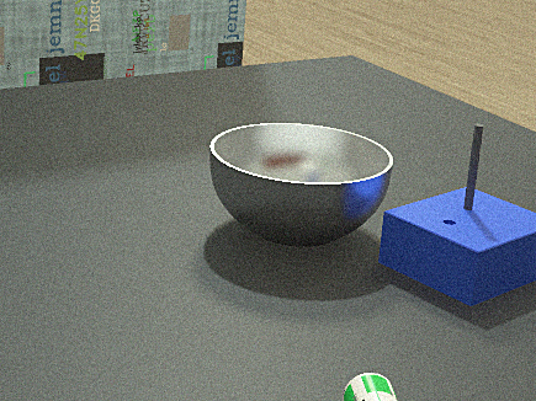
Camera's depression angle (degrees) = 21
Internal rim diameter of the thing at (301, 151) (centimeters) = 8.4
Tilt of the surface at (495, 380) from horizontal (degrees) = 0
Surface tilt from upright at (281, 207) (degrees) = 11
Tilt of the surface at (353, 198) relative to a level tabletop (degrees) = 85
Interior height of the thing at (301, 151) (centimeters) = 3.8
